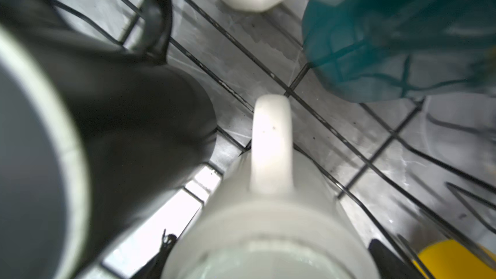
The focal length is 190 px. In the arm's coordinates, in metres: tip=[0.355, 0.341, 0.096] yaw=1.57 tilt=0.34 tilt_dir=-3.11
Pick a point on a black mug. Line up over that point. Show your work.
Black mug: at (118, 106)
Spot straight below the gripper: (272, 189)
Gap right in the picture: about -0.042 m
Gap up in the picture: about 0.064 m
Picture right, in the arm's axes = (cos(yaw), sin(yaw)) = (cos(1.57), sin(1.57)) = (0.001, 1.000)
Picture up, in the arm's axes = (-sin(yaw), cos(yaw)) = (-1.000, 0.001)
Move = gap right * picture right + gap up * picture up = -0.042 * (0.001, 1.000) + 0.064 * (-1.000, 0.001) = (-0.064, -0.042) m
Goal = tip + move = (0.355, 0.341) + (-0.064, -0.042) = (0.291, 0.299) m
Length of the move = sqrt((-0.064)^2 + (-0.042)^2) = 0.077 m
Lined up before the move (within 0.02 m)? 0.077 >= 0.02, so no
